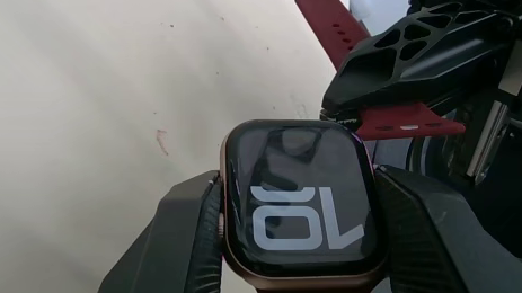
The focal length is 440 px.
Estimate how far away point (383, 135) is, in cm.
11.6
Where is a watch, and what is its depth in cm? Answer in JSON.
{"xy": [303, 232], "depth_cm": 8.8}
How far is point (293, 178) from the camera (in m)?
0.097
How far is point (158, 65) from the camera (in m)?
0.183
